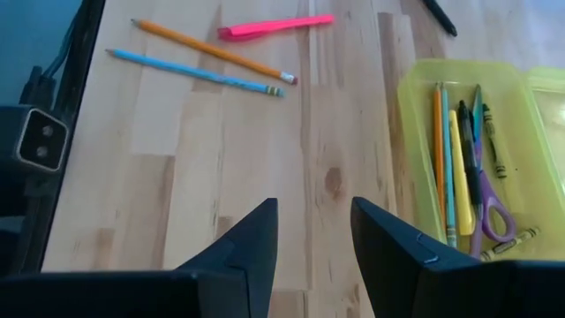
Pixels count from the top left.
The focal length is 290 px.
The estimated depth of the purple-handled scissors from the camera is 11.5 inches.
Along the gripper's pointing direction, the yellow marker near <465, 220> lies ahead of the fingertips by 5.4 inches.
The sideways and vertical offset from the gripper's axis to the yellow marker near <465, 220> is 6.2 inches to the right and 3.7 inches down.
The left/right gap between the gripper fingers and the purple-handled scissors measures 7.8 inches to the right.
